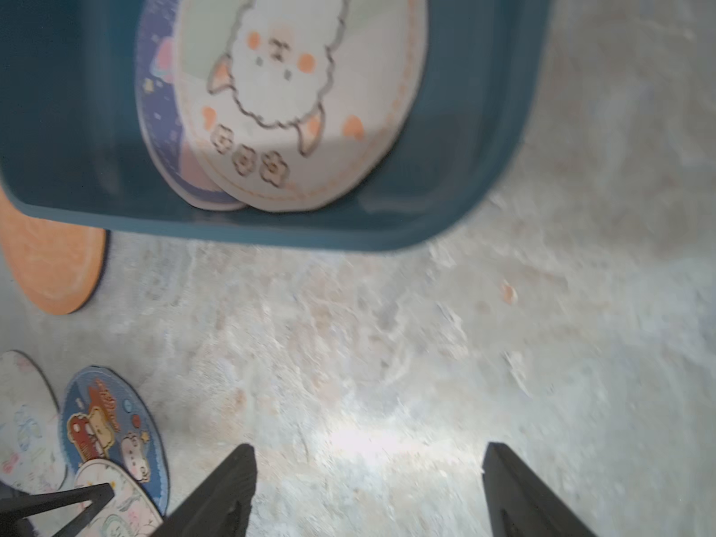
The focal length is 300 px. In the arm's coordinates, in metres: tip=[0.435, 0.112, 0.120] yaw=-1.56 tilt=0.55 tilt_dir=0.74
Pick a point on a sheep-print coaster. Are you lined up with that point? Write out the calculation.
Sheep-print coaster: pixel (297, 77)
Where the gripper would land: (434, 355)
Error right in the picture ≈ -0.084 m
Error up in the picture ≈ 0.162 m
Picture right, in the arm's axes = (cos(yaw), sin(yaw)) = (cos(-1.56), sin(-1.56)) = (0.011, -1.000)
Picture up, in the arm's axes = (-sin(yaw), cos(yaw)) = (1.000, 0.011)
Move = error right × picture right + error up × picture up = -0.084 × (0.011, -1.000) + 0.162 × (1.000, 0.011) = (0.161, 0.086) m
New position = tip + move = (0.435, 0.112) + (0.161, 0.086) = (0.596, 0.198) m
Length of the move = √(0.161² + 0.086²) = 0.183 m
Lined up (within 0.02 m)? 0.183 ≥ 0.02, so no
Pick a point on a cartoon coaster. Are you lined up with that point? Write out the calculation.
Cartoon coaster: pixel (106, 424)
Where the gripper would land: (434, 355)
Error right in the picture ≈ -0.361 m
Error up in the picture ≈ -0.116 m
Picture right, in the arm's axes = (cos(yaw), sin(yaw)) = (cos(-1.56), sin(-1.56)) = (0.011, -1.000)
Picture up, in the arm's axes = (-sin(yaw), cos(yaw)) = (1.000, 0.011)
Move = error right × picture right + error up × picture up = -0.361 × (0.011, -1.000) + (-0.116) × (1.000, 0.011) = (-0.120, 0.360) m
New position = tip + move = (0.435, 0.112) + (-0.120, 0.360) = (0.315, 0.472) m
Length of the move = √((-0.120)² + 0.360²) = 0.379 m
Lined up (within 0.02 m)? 0.379 ≥ 0.02, so no
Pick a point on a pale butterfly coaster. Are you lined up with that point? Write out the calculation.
Pale butterfly coaster: pixel (129, 517)
Where the gripper would land: (434, 355)
Error right in the picture ≈ -0.335 m
Error up in the picture ≈ -0.214 m
Picture right, in the arm's axes = (cos(yaw), sin(yaw)) = (cos(-1.56), sin(-1.56)) = (0.011, -1.000)
Picture up, in the arm's axes = (-sin(yaw), cos(yaw)) = (1.000, 0.011)
Move = error right × picture right + error up × picture up = -0.335 × (0.011, -1.000) + (-0.214) × (1.000, 0.011) = (-0.218, 0.333) m
New position = tip + move = (0.435, 0.112) + (-0.218, 0.333) = (0.217, 0.445) m
Length of the move = √((-0.218)² + 0.333²) = 0.398 m
Lined up (within 0.02 m)? 0.398 ≥ 0.02, so no
